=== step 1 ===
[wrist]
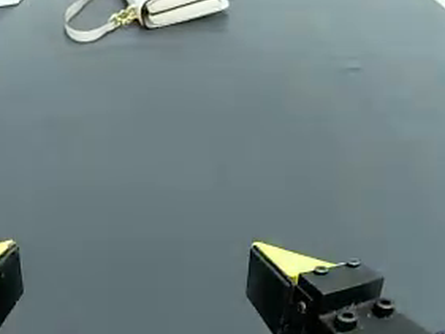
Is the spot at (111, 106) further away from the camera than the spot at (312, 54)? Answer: No.
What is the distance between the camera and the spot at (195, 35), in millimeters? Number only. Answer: 439
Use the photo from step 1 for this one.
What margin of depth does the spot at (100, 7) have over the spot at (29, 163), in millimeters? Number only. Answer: 211
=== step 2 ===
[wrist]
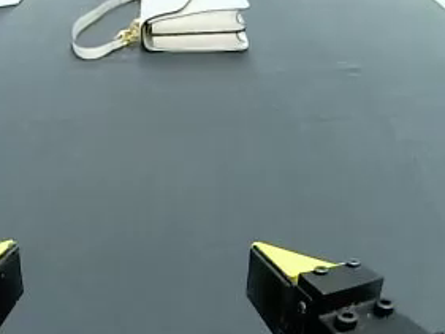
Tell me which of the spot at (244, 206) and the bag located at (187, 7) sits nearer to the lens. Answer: spot at (244, 206)
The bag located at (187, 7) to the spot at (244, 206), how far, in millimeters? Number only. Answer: 261
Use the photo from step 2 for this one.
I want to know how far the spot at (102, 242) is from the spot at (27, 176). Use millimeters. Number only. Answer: 102
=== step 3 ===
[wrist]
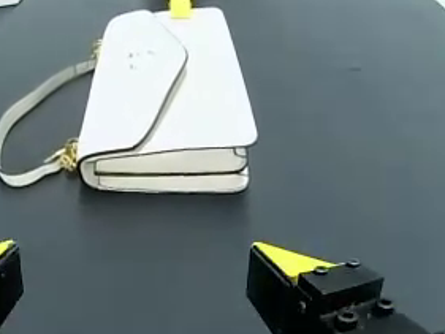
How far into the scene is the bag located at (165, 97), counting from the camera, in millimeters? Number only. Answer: 264
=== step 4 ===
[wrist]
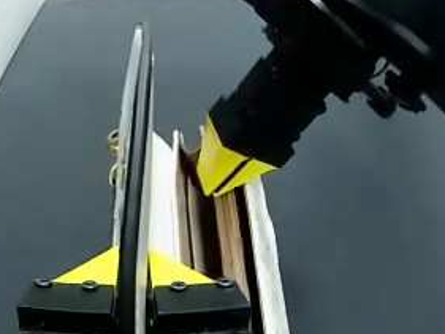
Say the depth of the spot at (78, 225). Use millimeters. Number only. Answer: 321
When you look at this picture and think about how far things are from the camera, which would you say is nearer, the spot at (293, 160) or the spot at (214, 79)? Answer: spot at (293, 160)
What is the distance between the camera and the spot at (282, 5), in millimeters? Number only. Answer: 123
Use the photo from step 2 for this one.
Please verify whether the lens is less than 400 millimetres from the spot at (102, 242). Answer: Yes.
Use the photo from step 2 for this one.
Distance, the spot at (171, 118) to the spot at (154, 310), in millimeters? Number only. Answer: 191
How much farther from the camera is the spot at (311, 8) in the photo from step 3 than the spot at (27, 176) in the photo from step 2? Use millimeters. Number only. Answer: 270
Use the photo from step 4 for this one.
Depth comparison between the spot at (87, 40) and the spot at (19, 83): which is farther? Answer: spot at (87, 40)
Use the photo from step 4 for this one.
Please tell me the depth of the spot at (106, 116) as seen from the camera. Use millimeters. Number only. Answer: 427
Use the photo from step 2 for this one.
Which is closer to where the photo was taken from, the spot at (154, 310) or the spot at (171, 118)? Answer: spot at (154, 310)
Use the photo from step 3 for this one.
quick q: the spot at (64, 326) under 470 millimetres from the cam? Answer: Yes.
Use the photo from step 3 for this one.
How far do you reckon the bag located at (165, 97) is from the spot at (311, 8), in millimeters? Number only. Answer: 410
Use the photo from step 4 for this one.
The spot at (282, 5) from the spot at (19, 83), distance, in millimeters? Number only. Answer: 481
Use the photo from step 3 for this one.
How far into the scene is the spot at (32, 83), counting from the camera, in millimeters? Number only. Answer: 351
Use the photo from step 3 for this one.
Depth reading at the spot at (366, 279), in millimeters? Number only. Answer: 80
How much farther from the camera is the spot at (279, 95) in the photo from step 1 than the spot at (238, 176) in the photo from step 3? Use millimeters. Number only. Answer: 107
